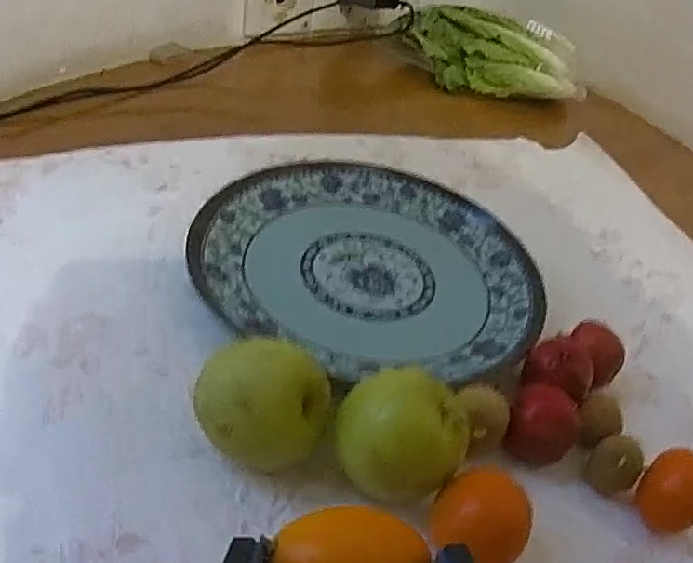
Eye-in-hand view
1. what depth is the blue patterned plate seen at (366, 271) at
About 28.5 centimeters from the camera.
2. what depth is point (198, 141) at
About 38.0 centimeters from the camera.
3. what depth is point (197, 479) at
About 18.5 centimeters from the camera.
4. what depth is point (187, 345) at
About 23.2 centimeters from the camera.
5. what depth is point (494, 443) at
About 20.6 centimeters from the camera.
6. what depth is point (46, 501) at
About 16.7 centimeters from the camera.
